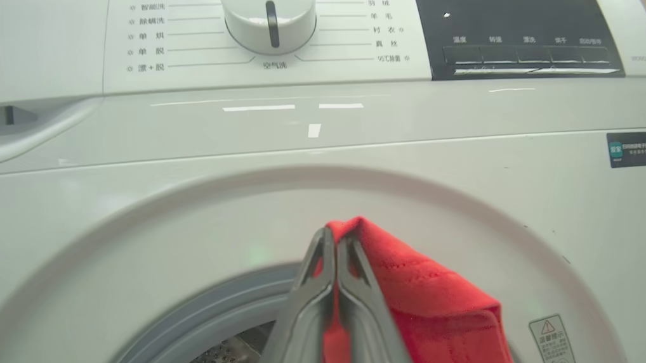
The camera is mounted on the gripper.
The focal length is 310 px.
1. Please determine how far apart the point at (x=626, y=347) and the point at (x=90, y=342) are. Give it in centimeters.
31.5 centimeters
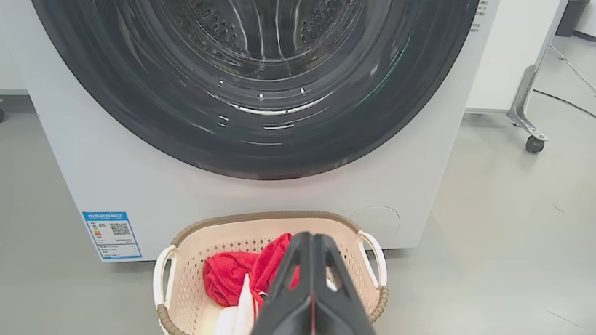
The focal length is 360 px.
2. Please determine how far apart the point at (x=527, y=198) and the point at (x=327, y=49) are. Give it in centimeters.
73.3 centimeters
